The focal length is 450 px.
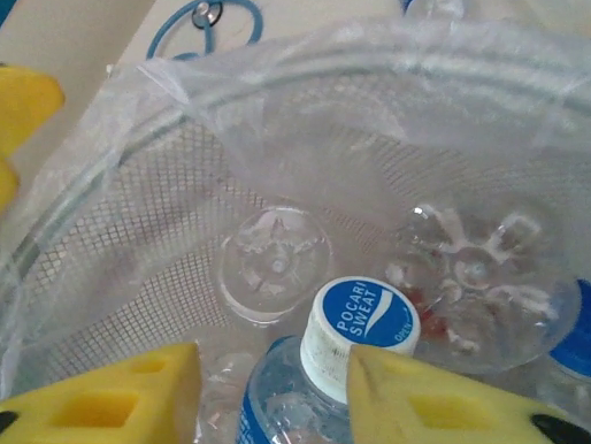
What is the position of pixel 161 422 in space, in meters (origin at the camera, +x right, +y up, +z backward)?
(-0.019, -0.029, -0.064)

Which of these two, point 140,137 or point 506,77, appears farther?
point 140,137

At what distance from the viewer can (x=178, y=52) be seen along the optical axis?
57.9 cm

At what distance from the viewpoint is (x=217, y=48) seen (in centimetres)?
55.2

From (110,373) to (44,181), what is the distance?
10.2 centimetres

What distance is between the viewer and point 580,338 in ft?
0.50

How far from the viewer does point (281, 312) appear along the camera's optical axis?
6.74 inches

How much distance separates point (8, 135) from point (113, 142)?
124mm

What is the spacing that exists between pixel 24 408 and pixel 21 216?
10.8cm

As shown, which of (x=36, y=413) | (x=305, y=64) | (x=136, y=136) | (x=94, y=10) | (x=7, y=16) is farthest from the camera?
(x=94, y=10)

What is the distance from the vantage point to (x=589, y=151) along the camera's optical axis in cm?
9.3

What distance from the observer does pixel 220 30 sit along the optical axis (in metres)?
0.56

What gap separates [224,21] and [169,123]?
48.1 centimetres

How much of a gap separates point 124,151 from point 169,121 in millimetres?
20

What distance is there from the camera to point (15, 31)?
57.7 centimetres

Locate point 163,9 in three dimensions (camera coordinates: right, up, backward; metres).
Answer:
(-0.189, 0.305, -0.625)

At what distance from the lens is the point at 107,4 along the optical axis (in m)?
0.65

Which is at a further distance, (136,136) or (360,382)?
(136,136)

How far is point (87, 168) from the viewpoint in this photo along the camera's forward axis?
0.485 feet

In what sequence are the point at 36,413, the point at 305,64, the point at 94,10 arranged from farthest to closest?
the point at 94,10 > the point at 305,64 > the point at 36,413

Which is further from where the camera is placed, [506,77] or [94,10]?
[94,10]

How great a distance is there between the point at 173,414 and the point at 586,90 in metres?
0.10

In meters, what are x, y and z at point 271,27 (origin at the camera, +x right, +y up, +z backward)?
(-0.028, 0.231, -0.524)
